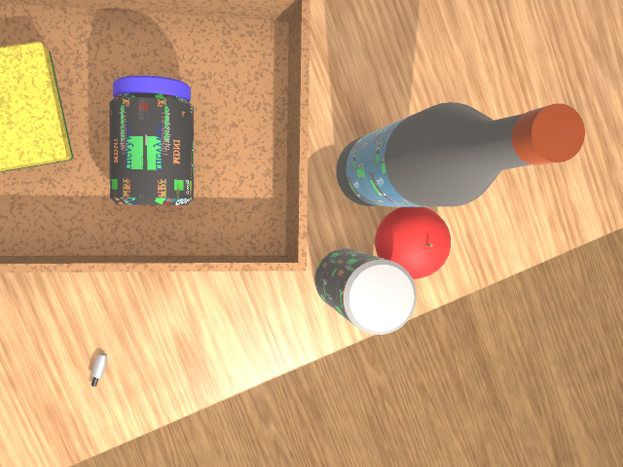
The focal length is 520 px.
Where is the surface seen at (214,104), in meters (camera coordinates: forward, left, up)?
(0.527, 0.100, 0.133)

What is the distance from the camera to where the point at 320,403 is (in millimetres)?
1336

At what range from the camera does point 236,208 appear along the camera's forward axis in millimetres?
537

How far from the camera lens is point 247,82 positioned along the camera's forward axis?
53.3 centimetres

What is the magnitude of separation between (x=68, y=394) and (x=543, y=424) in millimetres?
1353

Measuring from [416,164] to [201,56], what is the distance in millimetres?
274

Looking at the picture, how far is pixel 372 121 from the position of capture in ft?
1.86

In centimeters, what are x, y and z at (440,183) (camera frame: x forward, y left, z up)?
(36.3, -8.8, 3.5)

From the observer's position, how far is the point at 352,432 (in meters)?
1.36

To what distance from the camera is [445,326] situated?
1.40 m

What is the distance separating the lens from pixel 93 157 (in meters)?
0.51

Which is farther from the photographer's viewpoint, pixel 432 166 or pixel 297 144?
pixel 297 144

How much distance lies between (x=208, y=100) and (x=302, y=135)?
119 millimetres

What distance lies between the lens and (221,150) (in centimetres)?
53.1

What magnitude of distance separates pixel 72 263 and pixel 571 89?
1.861 feet

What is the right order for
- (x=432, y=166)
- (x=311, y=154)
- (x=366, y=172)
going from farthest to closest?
(x=311, y=154), (x=366, y=172), (x=432, y=166)
